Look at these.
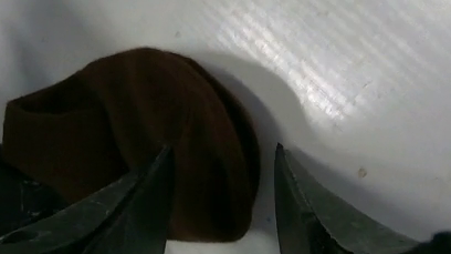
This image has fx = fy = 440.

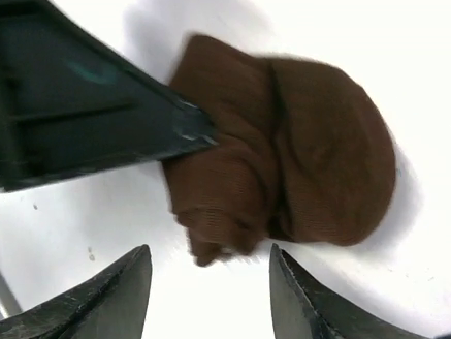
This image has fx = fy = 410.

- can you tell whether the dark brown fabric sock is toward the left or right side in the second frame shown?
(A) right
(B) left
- (A)
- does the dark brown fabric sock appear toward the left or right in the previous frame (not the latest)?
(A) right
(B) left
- (B)
